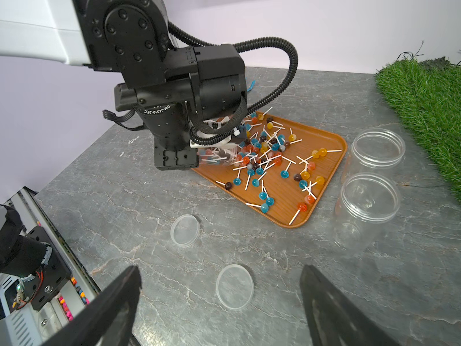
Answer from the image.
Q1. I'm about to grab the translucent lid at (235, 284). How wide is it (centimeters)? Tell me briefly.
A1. About 5.7 cm across.

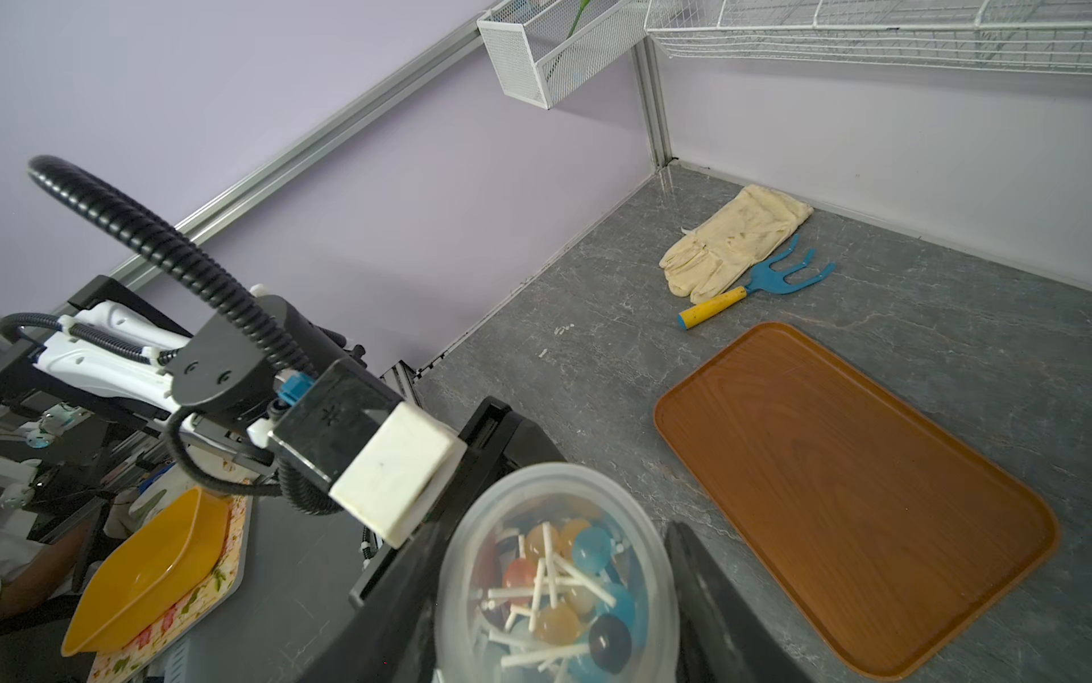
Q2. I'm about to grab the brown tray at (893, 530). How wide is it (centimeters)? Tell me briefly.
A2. About 22.1 cm across.

